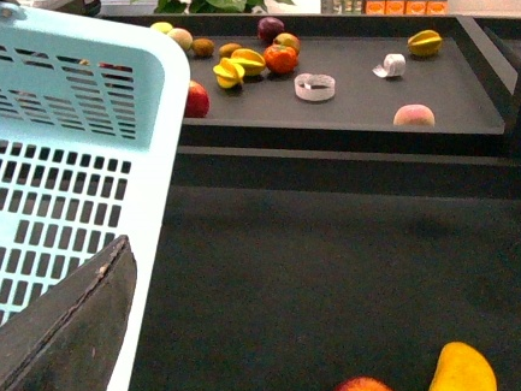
The approach depth from the fingertips to the basket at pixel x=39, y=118 is about 30 cm.
With respect to the fingers, the basket is located on the left.
